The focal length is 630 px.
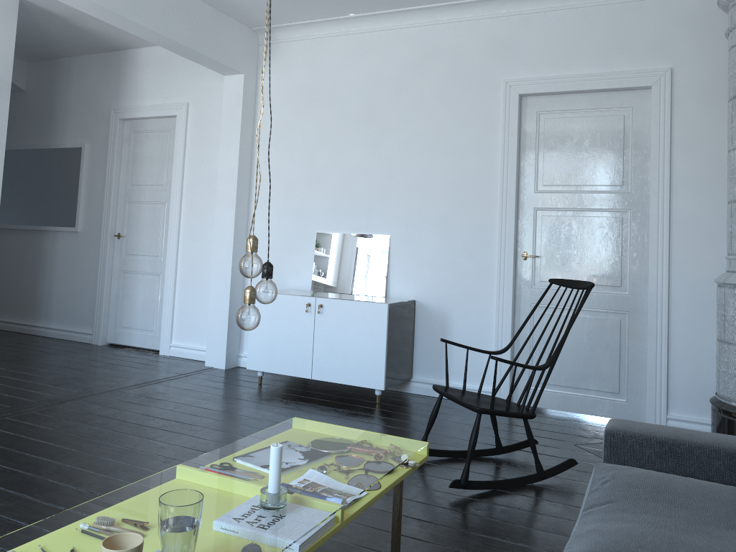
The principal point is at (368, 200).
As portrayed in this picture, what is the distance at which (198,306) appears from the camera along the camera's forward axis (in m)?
6.00

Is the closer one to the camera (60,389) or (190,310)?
(60,389)

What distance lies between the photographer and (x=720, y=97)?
4254 millimetres

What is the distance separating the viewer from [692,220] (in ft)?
14.0

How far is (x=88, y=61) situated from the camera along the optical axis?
696 cm

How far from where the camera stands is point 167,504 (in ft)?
4.52

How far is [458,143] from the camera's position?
503 centimetres

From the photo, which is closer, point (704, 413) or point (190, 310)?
point (704, 413)

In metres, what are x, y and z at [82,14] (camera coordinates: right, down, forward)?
(-2.57, -1.68, 5.70)

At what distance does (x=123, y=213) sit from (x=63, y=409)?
287 cm

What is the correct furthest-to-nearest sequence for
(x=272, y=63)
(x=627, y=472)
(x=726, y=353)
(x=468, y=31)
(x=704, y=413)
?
(x=272, y=63), (x=468, y=31), (x=704, y=413), (x=726, y=353), (x=627, y=472)

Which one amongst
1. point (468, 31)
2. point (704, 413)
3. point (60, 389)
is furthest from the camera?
point (468, 31)

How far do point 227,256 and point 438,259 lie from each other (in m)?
1.93

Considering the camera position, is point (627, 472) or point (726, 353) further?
point (726, 353)

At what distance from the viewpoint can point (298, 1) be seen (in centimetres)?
515

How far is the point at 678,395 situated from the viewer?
4.21 metres

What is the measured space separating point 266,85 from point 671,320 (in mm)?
3886

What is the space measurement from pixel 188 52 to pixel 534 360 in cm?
366

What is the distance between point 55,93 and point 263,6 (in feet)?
10.7

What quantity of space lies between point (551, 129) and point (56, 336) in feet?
18.0

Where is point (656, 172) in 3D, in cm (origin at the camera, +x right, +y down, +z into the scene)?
(199, -20, 435)

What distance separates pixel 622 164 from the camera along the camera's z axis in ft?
14.9

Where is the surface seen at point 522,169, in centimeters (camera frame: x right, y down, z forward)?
(118, -23, 484)
